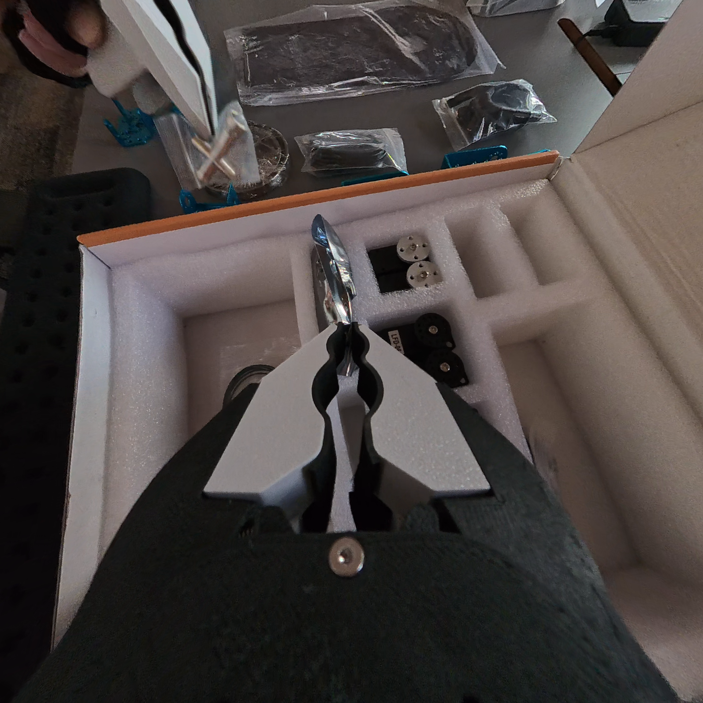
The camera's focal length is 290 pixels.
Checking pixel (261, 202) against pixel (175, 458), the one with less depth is pixel (175, 458).
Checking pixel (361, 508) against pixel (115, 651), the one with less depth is pixel (115, 651).
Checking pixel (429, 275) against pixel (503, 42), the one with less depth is pixel (429, 275).
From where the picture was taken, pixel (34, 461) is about 0.18m away.
